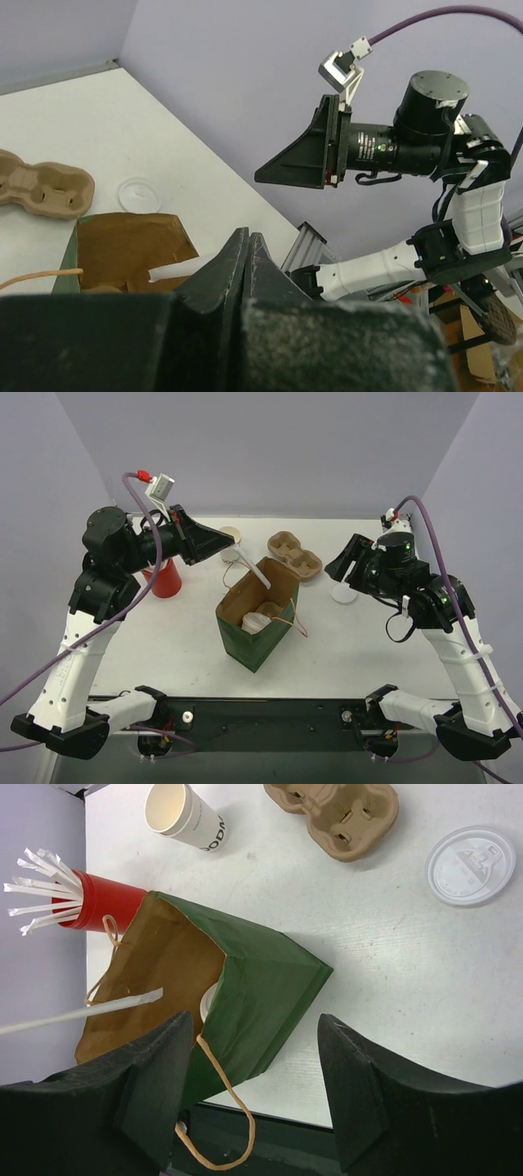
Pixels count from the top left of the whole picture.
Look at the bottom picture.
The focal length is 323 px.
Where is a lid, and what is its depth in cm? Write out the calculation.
Pixel: (471, 866)
Opposite edges: (442, 838), (498, 893)
Size in pixels = √((498 - 442)² + (893 - 838)²) = 78 px
Physical size ≈ 9.4 cm
Depth = focal length · physical size / size in pixels = 323 · 9.4 / 78 = 38.9 cm
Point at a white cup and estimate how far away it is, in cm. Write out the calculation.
Pixel: (192, 821)
Opposite edges: (146, 800), (226, 827)
Size in pixels = √((226 - 146)² + (827 - 800)²) = 84 px
Physical size ≈ 13.5 cm
Depth = focal length · physical size / size in pixels = 323 · 13.5 / 84 = 51.9 cm
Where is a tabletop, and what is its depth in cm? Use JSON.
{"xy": [392, 964], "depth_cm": 43.8}
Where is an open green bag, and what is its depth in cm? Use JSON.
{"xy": [269, 980], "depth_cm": 32.9}
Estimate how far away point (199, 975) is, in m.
0.44
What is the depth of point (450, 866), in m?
0.40
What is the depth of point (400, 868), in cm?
43.5
